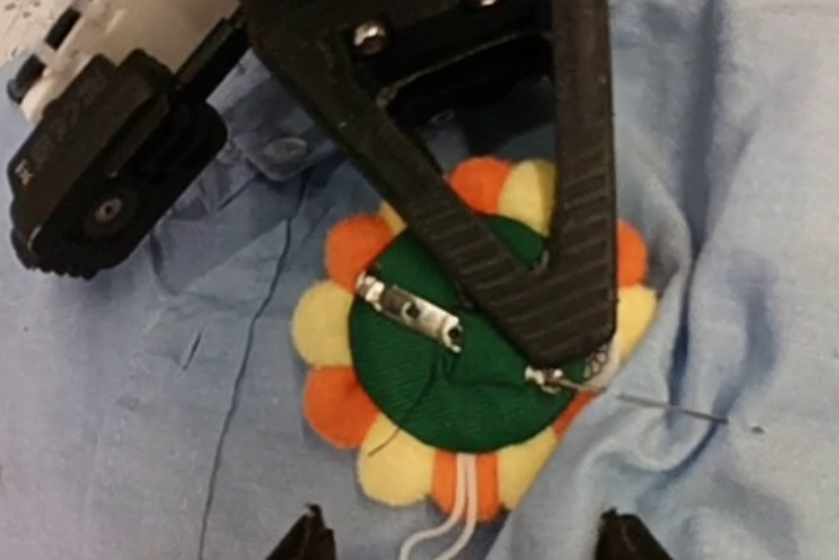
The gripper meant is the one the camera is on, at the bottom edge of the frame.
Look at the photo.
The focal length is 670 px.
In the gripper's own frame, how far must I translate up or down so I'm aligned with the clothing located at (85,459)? Down 4.2 cm
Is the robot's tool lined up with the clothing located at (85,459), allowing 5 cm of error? No
